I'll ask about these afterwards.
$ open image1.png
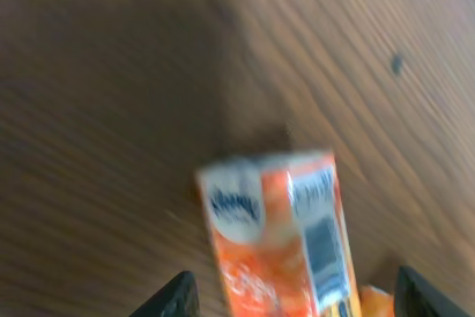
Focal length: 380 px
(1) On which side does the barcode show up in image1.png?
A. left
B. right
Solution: B. right
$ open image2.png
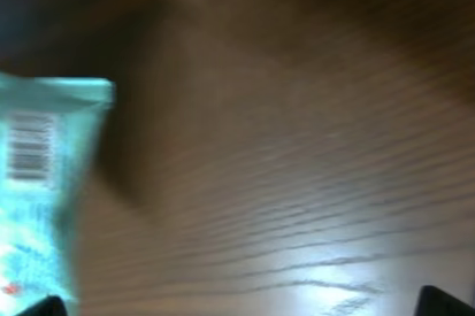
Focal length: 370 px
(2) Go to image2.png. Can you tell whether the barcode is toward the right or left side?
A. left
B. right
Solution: A. left
